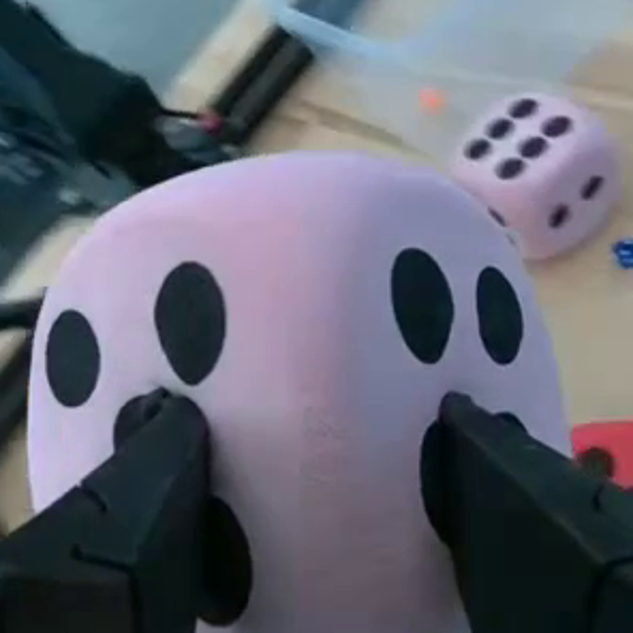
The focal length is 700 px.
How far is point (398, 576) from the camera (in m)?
0.092
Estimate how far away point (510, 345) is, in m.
0.124
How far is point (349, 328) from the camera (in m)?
0.095
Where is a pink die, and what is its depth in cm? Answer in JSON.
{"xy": [533, 161], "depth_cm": 41.8}
